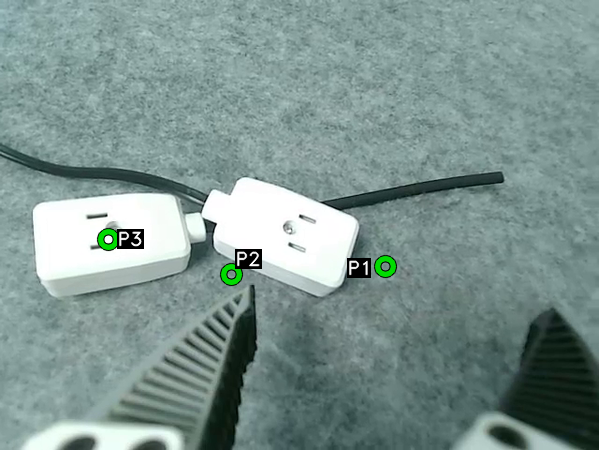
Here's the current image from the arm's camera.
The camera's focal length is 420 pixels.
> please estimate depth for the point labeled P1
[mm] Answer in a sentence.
The point labeled P1 has a depth from the camera of 156 millimeters.
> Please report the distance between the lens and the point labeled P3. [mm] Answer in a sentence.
The scene depth at the point labeled P3 is 131 millimeters.
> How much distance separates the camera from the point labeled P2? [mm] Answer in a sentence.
Looking through the camera, the point labeled P2 is about 151 millimeters away.
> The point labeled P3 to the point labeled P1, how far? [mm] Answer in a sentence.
The real-world distance between the point labeled P3 and the point labeled P1 is approximately 95 millimeters.
